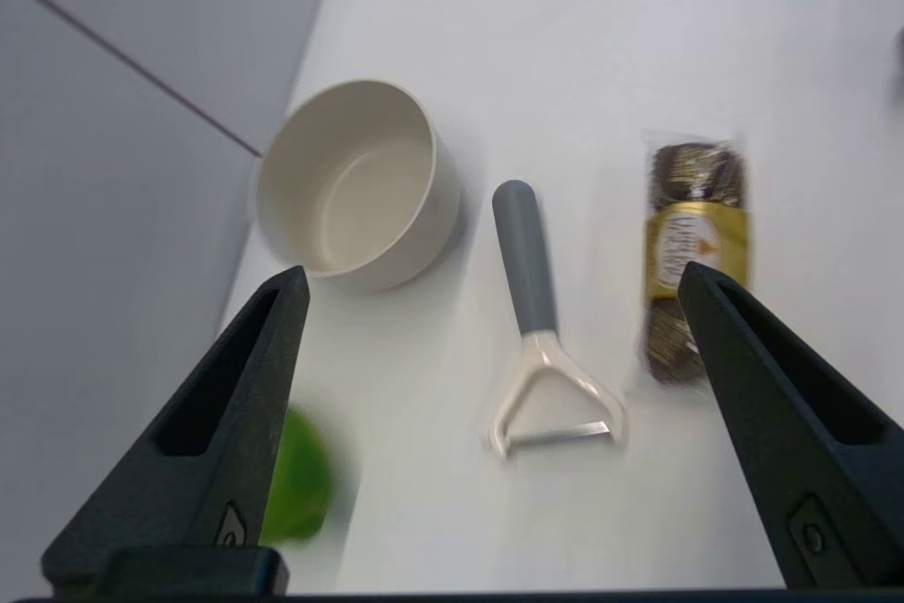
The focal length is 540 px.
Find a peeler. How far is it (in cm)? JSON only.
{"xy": [520, 229], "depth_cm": 29.3}
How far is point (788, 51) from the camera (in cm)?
27.7
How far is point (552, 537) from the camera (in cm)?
26.4
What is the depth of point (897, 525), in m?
0.06
